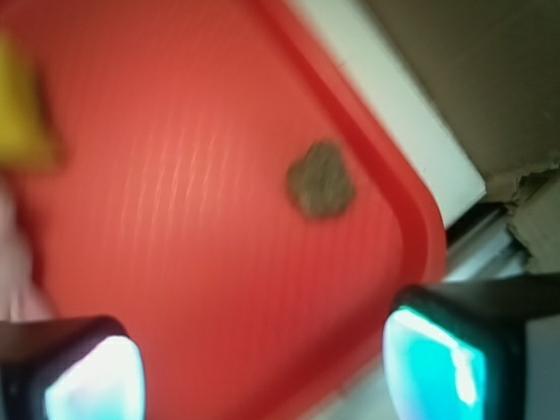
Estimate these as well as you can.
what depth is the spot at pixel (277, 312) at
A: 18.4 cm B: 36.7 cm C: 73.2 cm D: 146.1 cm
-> A
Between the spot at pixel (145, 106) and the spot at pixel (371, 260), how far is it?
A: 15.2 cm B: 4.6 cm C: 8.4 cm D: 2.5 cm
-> A
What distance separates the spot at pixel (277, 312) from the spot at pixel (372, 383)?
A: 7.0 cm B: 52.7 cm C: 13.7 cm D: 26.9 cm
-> A
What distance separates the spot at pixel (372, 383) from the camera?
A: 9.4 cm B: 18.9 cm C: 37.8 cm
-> B
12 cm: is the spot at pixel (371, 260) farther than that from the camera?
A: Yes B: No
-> A
